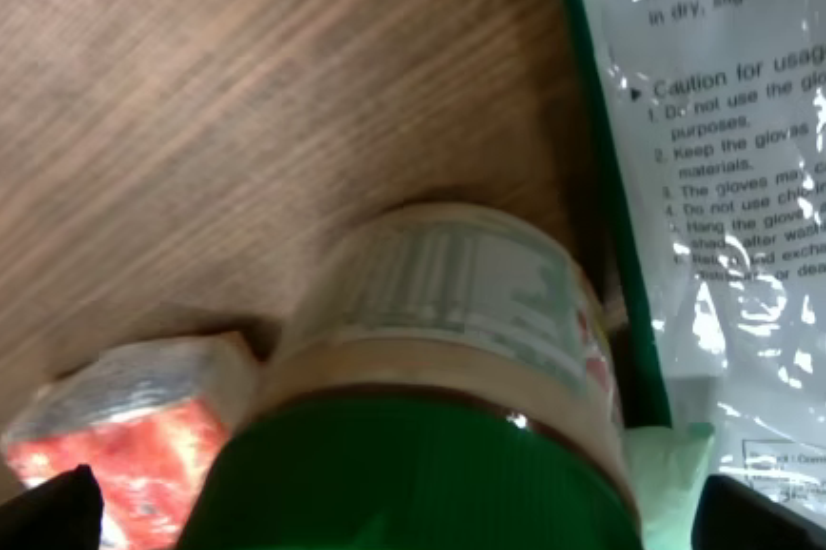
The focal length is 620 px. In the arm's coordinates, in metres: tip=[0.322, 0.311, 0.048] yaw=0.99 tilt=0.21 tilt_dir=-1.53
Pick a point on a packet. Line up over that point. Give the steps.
Packet: pixel (790, 58)
Where the gripper would land: (442, 296)
Offset right in the picture ≈ 0.051 m
Offset up in the picture ≈ 0.059 m
Picture right, in the arm's axes = (cos(yaw), sin(yaw)) = (cos(0.99), sin(0.99)) = (0.549, 0.836)
Picture up, in the arm's axes = (-sin(yaw), cos(yaw)) = (-0.836, 0.549)
Move = offset right * picture right + offset up * picture up = 0.051 * (0.549, 0.836) + 0.059 * (-0.836, 0.549) = (-0.021, 0.075) m
Goal = tip + move = (0.322, 0.311) + (-0.021, 0.075) = (0.301, 0.386) m
Distance to move = sqrt((-0.021)^2 + 0.075^2) = 0.078 m
Lined up already (within 0.02 m)? 0.078 >= 0.02, so no
